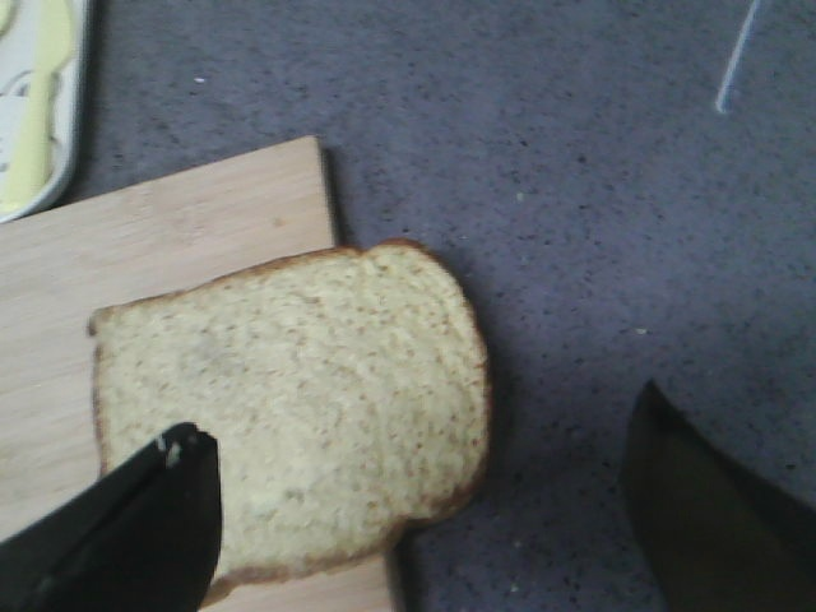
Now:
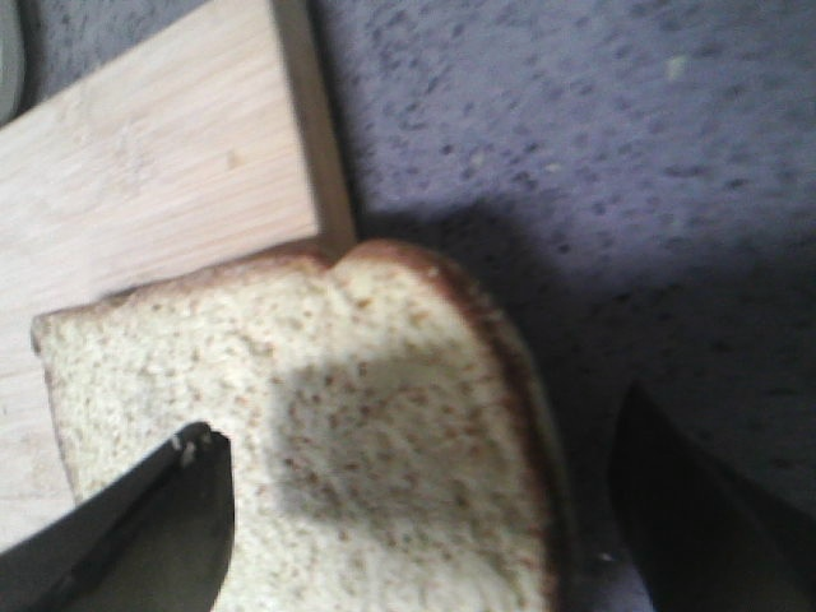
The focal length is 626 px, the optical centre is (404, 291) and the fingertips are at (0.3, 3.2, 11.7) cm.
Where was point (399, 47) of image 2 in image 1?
[380, 183]
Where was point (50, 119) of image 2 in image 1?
[114, 201]
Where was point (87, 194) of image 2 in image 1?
[137, 247]
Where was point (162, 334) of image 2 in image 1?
[231, 302]
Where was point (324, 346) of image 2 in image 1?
[358, 291]
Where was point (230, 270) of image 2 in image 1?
[296, 258]
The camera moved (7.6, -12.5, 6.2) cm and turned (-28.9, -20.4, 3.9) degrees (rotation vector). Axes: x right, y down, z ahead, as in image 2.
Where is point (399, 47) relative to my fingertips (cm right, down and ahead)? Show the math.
In image 1: (380, 183)
Lens distortion: small
Without the rotation = (380, 183) rotated by (28.9, 20.4, -3.9) degrees = (617, -240)
Parallax in y = -240 - 47 = -287 px
Pixels from centre = -240 - 291 = -531 px
Depth = (focal length * move down - pixels from centre * move ahead) / parallax = (626 * (-12.5) - (-531) * 6.2) / (-287) = (-7825 - (-3292.2)) / (-287) = -4532.8 / (-287) = 15.8 cm
Right of the camera = (x - centre x) * depth / focal length = (399 - 404) * 15.8 / 626 = -0.1 cm
Down from the camera = (y - centre y) * depth / focal length = (47 - 291) * 15.8 / 626 = -6.2 cm
From the fingertips = (right, down, depth) - fingertips = (-0.1, -6.2, 15.8) - (0.3, 3.2, 11.7) = (-0.4, -9.4, 4.1) cm
Between the fingers? no
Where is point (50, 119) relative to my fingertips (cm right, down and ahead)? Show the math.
In image 1: (114, 201)
Lens distortion: small
Without the rotation = (114, 201) rotated by (28.9, 20.4, -3.9) degrees = (309, -135)
Parallax in x = 309 - 50 = 259 px
Pixels from centre = 309 - 404 = -95 px
Depth = (focal length * move right - pixels from centre * move ahead) / parallax = (626 * 7.6 - (-95) * 6.2) / 259 = (4757.6 - (-589)) / 259 = 5346.6 / 259 = 20.6 cm
Right of the camera = (x - centre x) * depth / focal length = (50 - 404) * 20.6 / 626 = -11.6 cm
Down from the camera = (y - centre y) * depth / focal length = (119 - 291) * 20.6 / 626 = -5.7 cm
From the fingertips = (right, down, depth) - fingertips = (-11.6, -5.7, 20.6) - (0.3, 3.2, 11.7) = (-11.9, -8.9, 8.9) cm
Between the fingers? no
